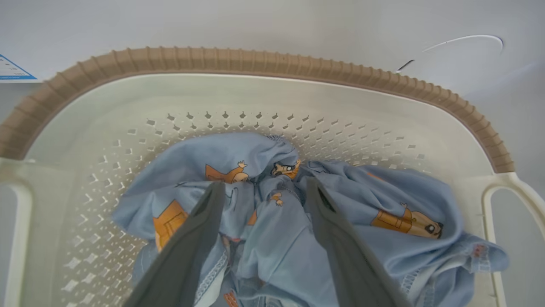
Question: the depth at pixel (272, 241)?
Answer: 0.130 m, roughly.

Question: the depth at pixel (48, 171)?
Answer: 0.087 m, roughly.

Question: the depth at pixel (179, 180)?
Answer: 0.138 m, roughly.

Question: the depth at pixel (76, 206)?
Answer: 0.103 m, roughly.

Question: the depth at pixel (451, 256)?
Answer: 0.122 m, roughly.

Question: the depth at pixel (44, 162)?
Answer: 0.085 m, roughly.

